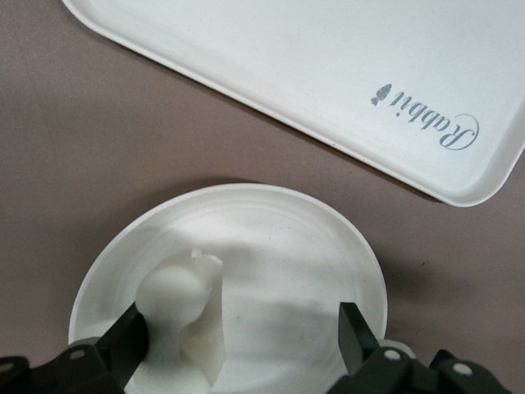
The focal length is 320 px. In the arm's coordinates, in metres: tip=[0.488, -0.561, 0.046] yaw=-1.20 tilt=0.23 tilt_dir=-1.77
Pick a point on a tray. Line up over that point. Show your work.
Tray: at (408, 85)
Going straight down, the gripper lands at: (235, 283)
Offset right in the image ~ 0.115 m
Offset up in the image ~ 0.123 m
Image right, in the arm's axes = (cos(yaw), sin(yaw)) = (cos(-1.20), sin(-1.20)) = (0.362, -0.932)
Image up, in the arm's axes = (-sin(yaw), cos(yaw)) = (0.932, 0.362)
Move = offset right * image right + offset up * image up = 0.115 * (0.362, -0.932) + 0.123 * (0.932, 0.362) = (0.156, -0.063) m
Target = tip + move = (0.488, -0.561) + (0.156, -0.063) = (0.644, -0.624) m
Length of the move = sqrt(0.156**2 + (-0.063)**2) = 0.168 m
Lined up before moving (within 0.02 m)? 0.168 >= 0.02, so no
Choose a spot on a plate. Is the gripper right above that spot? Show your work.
Plate: at (296, 258)
Going straight down, the gripper lands at: (235, 283)
Offset right in the image ~ 0.041 m
Offset up in the image ~ 0.013 m
Image right, in the arm's axes = (cos(yaw), sin(yaw)) = (cos(-1.20), sin(-1.20)) = (0.362, -0.932)
Image up, in the arm's axes = (-sin(yaw), cos(yaw)) = (0.932, 0.362)
Move = offset right * image right + offset up * image up = 0.041 * (0.362, -0.932) + 0.013 * (0.932, 0.362) = (0.027, -0.034) m
Target = tip + move = (0.488, -0.561) + (0.027, -0.034) = (0.515, -0.595) m
Length of the move = sqrt(0.027**2 + (-0.034)**2) = 0.043 m
Lined up (within 0.02 m)? 0.043 >= 0.02, so no
